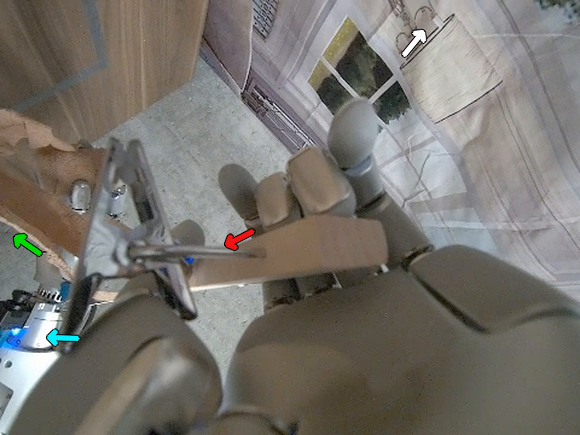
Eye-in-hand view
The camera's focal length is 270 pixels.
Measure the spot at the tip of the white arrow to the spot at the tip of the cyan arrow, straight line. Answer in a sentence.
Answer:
It comes to 24.9 inches.
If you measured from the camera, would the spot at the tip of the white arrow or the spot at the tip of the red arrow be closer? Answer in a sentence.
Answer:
The spot at the tip of the white arrow is closer to the camera.
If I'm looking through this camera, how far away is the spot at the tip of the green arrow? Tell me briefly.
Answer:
Depth: 22.2 inches.
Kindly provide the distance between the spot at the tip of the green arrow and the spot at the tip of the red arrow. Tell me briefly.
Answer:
17.6 inches
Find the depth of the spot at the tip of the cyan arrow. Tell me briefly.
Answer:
Approximately 13.3 inches.
